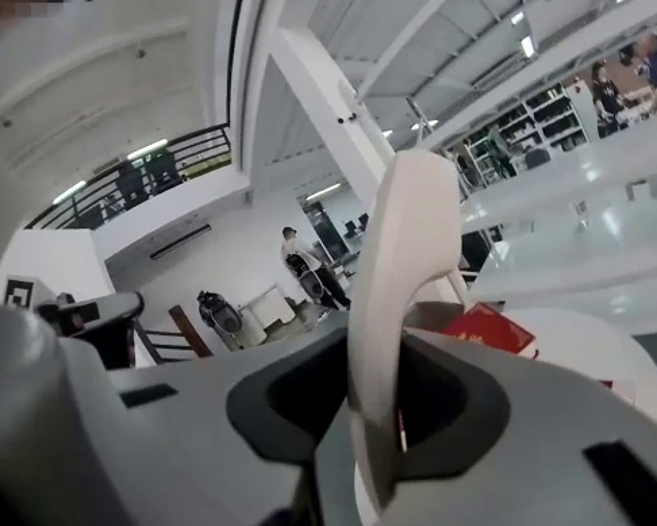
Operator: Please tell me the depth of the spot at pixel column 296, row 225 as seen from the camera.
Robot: 4.76 m
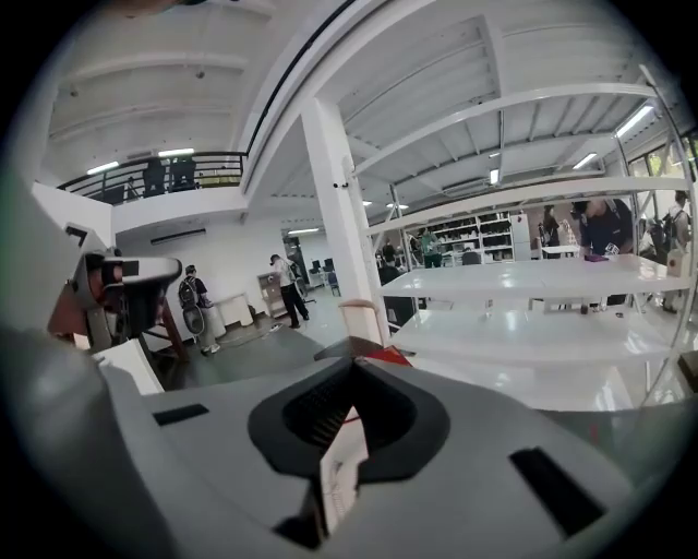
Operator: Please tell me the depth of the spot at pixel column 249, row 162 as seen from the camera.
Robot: 1.92 m
